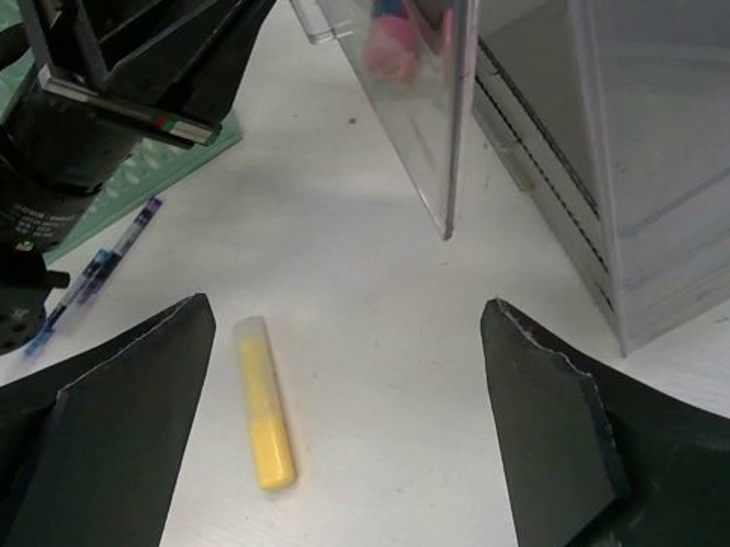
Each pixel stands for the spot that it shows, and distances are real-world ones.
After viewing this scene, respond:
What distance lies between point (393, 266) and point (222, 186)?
0.179 m

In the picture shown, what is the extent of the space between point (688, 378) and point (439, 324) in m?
0.142

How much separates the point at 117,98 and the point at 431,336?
0.747 feet

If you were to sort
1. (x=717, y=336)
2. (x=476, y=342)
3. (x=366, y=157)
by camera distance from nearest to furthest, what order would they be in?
(x=717, y=336), (x=476, y=342), (x=366, y=157)

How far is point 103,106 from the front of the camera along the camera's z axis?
0.237 meters

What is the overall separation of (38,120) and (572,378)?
258mm

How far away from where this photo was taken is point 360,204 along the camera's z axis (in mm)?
430

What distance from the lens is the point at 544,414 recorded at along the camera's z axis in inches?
3.93

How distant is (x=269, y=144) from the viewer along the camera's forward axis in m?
0.488

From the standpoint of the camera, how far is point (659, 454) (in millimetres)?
61

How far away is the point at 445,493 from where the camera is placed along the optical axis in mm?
340

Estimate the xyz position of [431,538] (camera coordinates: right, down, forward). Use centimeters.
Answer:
(3.7, 14.8, 33.5)

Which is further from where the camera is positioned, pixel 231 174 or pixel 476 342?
pixel 231 174

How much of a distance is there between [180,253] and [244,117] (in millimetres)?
130

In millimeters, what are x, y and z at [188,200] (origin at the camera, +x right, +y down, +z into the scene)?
(-151, -63, 505)

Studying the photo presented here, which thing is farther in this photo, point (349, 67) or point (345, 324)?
point (349, 67)

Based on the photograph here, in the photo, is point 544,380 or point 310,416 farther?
point 310,416

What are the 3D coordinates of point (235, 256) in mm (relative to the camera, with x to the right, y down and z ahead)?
(-101, -14, 463)

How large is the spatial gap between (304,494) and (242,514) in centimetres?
4.6

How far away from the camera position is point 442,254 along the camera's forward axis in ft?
1.282

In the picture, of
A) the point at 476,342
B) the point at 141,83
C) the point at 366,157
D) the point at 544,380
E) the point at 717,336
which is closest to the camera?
the point at 544,380

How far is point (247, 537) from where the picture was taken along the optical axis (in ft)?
1.247

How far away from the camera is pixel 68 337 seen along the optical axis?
0.508 metres
